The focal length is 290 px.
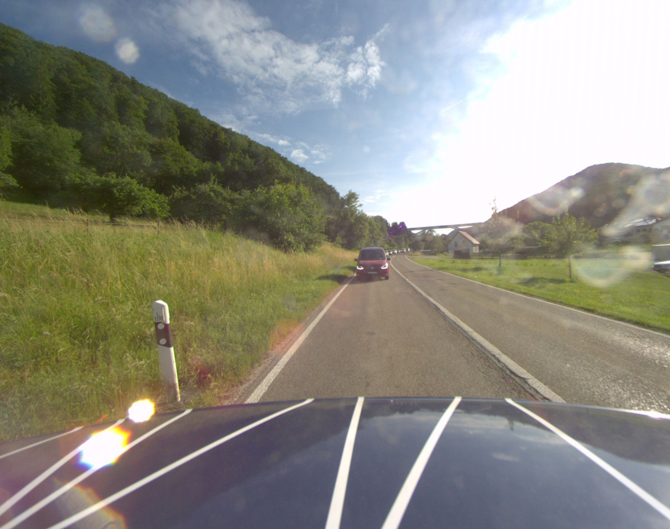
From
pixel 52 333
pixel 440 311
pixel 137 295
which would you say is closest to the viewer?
pixel 52 333

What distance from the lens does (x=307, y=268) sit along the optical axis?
16646 millimetres

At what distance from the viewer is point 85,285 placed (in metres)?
6.64

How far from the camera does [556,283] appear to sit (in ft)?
44.5

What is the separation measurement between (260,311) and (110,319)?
2.81 m

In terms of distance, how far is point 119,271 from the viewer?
7.49 m

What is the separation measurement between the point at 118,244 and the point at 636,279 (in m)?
28.4

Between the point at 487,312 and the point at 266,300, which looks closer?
the point at 487,312

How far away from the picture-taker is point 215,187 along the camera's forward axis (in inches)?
1528

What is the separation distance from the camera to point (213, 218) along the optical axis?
36.1m

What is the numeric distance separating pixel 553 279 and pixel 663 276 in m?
10.2

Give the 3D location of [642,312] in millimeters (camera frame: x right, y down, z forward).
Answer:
(8479, 1332, 7175)

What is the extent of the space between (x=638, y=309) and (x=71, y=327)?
42.2ft

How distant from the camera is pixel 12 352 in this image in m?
3.64

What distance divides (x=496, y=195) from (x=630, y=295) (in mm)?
19924

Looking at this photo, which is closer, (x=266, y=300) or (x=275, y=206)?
(x=266, y=300)

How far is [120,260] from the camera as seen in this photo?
8.39 meters

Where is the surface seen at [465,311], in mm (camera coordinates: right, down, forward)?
(3460, 1234, 7304)

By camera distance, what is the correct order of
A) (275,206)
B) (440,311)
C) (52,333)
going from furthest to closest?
(275,206), (440,311), (52,333)

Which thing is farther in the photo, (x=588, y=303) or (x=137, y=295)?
(x=588, y=303)

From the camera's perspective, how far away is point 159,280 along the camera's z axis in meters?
7.11

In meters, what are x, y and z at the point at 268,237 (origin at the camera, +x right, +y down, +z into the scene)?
(-5.04, -2.16, 22.92)

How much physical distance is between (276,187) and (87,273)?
59.5ft
